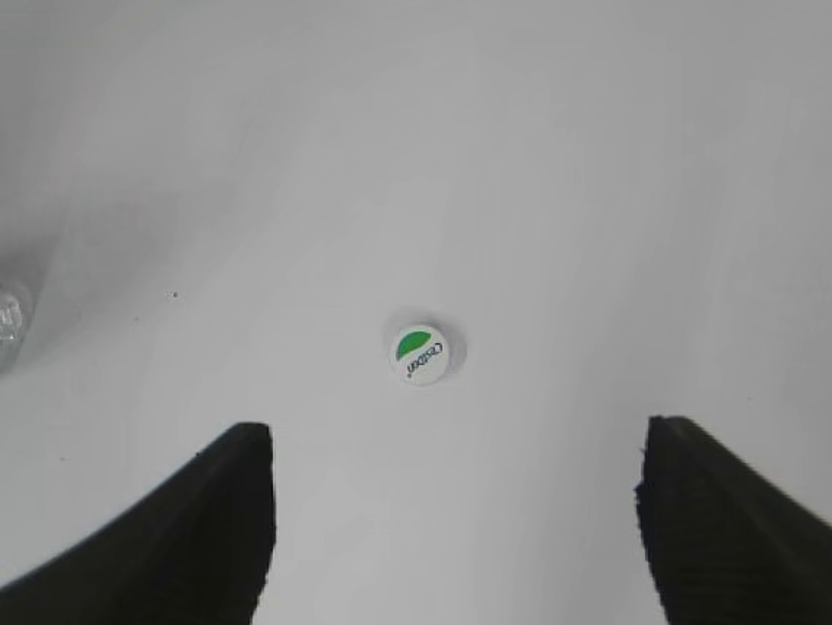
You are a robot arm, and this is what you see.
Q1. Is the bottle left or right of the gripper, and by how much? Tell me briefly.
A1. Approximately 21 cm left.

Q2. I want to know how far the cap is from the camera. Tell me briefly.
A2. 35 cm or so.

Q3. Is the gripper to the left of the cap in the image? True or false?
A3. False.

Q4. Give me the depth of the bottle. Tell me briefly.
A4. 35 cm from the camera.

